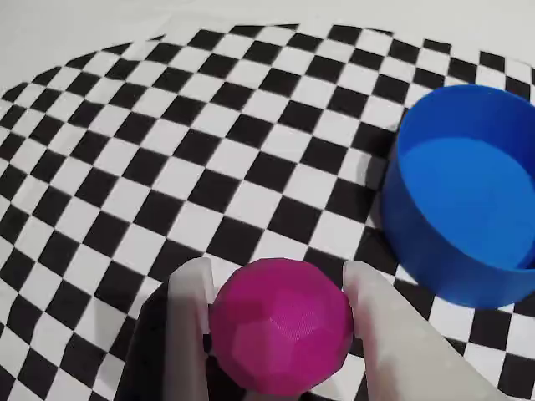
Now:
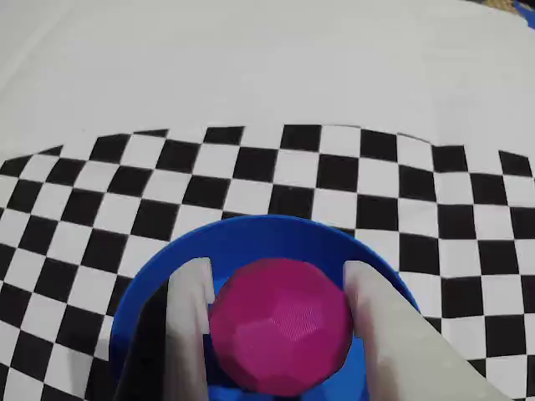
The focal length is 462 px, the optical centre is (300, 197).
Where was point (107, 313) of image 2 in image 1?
[351, 146]
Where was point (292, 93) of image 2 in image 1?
[482, 31]
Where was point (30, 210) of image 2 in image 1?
[269, 64]
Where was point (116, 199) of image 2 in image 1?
[355, 69]
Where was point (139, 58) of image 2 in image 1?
out of view
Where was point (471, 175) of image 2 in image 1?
out of view
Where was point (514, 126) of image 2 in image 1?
out of view
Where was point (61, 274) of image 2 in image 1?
[306, 113]
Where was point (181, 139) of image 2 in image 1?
[404, 41]
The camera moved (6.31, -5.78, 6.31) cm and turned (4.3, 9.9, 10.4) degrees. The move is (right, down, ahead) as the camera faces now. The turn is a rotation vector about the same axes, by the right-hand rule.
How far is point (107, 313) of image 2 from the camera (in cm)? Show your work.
In image 1: (351, 146)
Lens distortion: too large to triangulate
Depth: about 17.1 cm
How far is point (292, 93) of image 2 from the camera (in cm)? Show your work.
In image 1: (482, 31)
Lens distortion: too large to triangulate
Depth: about 25.4 cm
